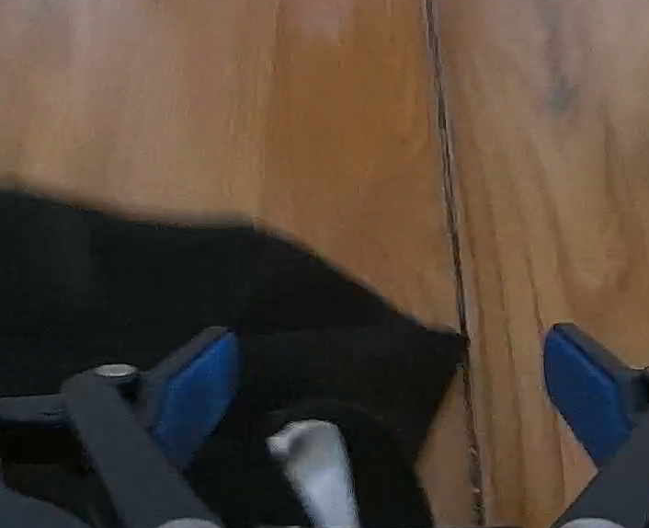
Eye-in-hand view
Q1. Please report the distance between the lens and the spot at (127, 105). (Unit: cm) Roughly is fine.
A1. 24 centimetres

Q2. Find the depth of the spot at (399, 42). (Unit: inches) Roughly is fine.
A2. 10 inches

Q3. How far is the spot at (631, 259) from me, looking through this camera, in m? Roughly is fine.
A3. 0.19 metres

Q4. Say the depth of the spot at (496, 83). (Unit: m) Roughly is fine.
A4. 0.23 metres

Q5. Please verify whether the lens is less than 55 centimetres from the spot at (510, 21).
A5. Yes

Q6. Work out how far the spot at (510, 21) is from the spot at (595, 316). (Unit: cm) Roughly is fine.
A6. 12 centimetres

